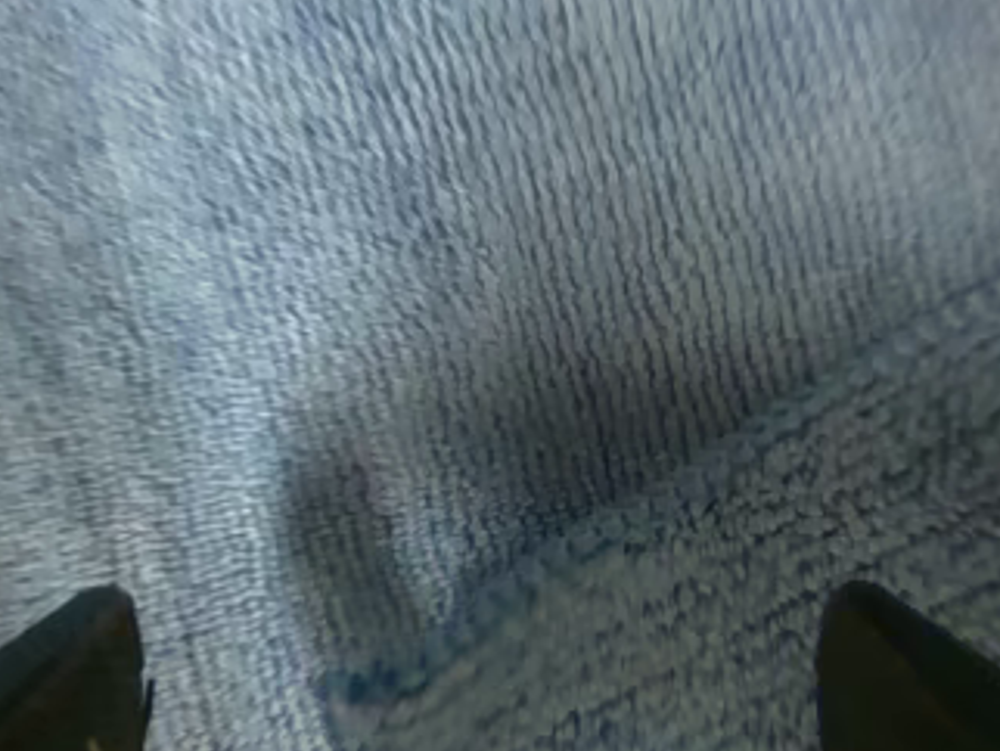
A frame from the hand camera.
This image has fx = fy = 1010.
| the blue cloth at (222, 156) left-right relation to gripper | left |
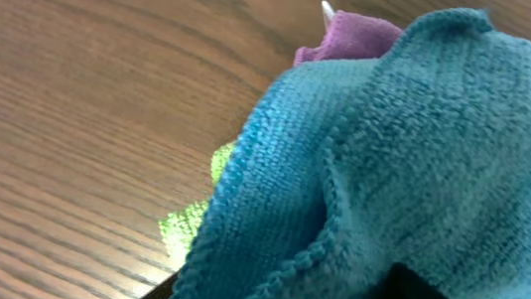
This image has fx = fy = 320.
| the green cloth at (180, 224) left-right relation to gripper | left |
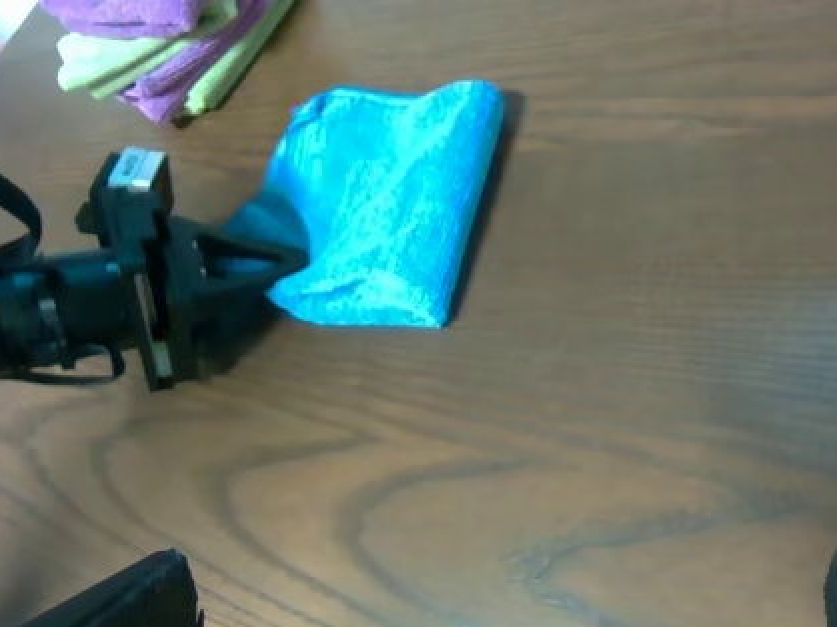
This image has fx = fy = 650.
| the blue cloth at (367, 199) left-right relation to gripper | left |
